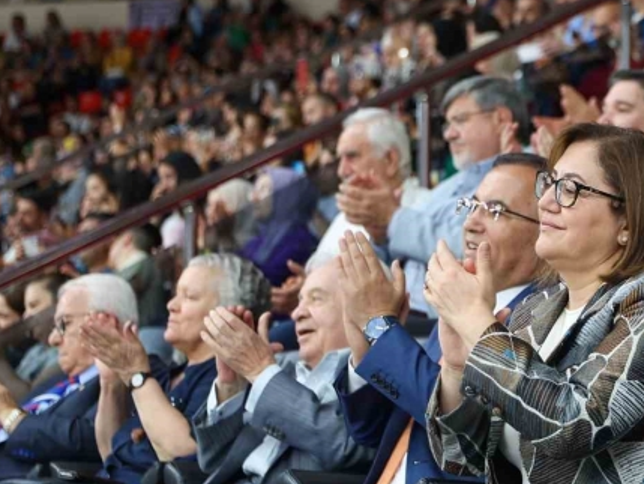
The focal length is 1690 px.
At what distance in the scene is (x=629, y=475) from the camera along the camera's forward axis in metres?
2.37

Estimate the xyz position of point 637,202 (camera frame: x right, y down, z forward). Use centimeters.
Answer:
(47, -6, 252)

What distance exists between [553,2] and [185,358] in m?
3.36

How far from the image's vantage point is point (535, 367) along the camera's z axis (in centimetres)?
235

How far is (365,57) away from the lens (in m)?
8.33

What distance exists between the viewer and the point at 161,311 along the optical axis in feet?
14.5

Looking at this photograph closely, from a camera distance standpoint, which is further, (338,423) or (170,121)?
(170,121)

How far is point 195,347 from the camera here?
411cm

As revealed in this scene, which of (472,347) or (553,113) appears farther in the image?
(553,113)

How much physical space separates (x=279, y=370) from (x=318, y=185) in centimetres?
150

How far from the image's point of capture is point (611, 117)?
4.31 meters

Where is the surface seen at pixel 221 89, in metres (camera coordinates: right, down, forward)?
(-0.51, -0.78, 8.72)

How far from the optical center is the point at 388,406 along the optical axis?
3.13 m

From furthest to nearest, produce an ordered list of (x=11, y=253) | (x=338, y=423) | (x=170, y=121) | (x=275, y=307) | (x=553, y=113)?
(x=170, y=121) > (x=11, y=253) > (x=553, y=113) > (x=275, y=307) > (x=338, y=423)

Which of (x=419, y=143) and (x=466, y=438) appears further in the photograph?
(x=419, y=143)

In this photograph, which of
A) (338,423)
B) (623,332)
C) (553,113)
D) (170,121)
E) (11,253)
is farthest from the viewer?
(170,121)

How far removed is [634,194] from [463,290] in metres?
0.30

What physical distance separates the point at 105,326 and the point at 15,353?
74 centimetres

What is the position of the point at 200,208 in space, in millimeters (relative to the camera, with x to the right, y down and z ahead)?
(-346, -96, 4863)

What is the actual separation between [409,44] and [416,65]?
35cm

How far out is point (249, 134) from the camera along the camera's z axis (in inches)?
305

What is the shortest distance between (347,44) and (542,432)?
6.30 metres

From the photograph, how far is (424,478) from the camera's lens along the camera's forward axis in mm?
2731
